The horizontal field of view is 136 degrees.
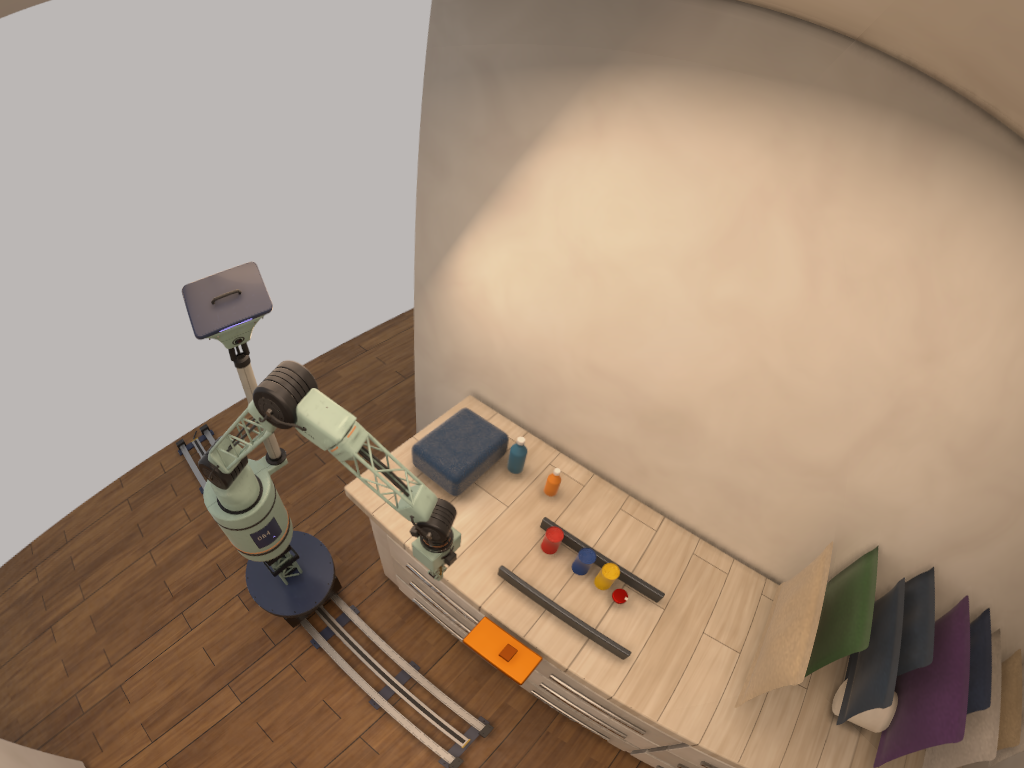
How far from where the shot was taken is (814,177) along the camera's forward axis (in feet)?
2.700

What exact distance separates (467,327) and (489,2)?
1.342m

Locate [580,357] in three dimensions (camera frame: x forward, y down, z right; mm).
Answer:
(1595, -99, 255)

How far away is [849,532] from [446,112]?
7.062 ft

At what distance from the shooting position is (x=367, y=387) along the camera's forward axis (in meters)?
3.312

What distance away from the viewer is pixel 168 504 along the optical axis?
218.2 cm

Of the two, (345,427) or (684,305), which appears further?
(684,305)

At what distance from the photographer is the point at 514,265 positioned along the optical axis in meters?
1.577

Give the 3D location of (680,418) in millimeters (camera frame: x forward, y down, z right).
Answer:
(1441, 121, 593)

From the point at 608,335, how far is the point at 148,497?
3078 mm

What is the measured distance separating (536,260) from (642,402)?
637 mm

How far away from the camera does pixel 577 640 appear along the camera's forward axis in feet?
4.122

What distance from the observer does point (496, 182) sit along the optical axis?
143.8 centimetres

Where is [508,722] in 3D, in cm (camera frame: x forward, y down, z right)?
(166.1, 165.1, -1.7)

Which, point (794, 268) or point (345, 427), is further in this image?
point (794, 268)

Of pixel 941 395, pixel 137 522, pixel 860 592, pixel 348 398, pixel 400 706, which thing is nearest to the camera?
pixel 941 395

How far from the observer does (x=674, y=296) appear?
1.250 meters

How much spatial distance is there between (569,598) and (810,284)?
4.128ft

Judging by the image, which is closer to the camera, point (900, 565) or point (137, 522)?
point (900, 565)

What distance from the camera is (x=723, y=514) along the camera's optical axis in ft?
4.928

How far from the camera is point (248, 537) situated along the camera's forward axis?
1357 mm

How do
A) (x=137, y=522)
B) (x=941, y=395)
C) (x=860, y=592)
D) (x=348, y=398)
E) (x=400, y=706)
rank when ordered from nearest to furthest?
(x=941, y=395) → (x=860, y=592) → (x=400, y=706) → (x=137, y=522) → (x=348, y=398)

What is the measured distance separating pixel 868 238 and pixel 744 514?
42.54 inches
